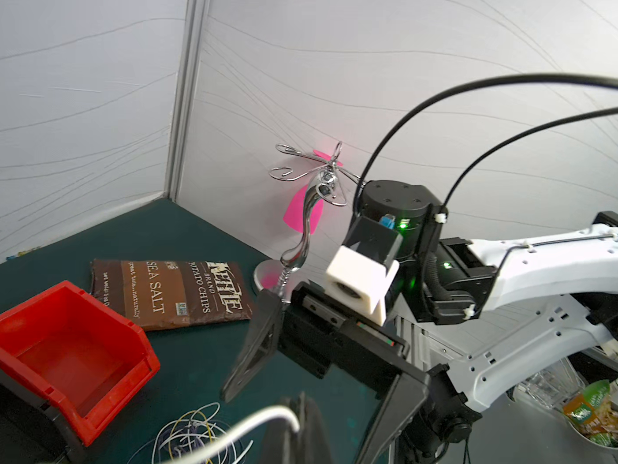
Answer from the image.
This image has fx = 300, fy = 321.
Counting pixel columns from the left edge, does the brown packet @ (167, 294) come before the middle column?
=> yes
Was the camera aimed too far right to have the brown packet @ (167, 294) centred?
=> yes
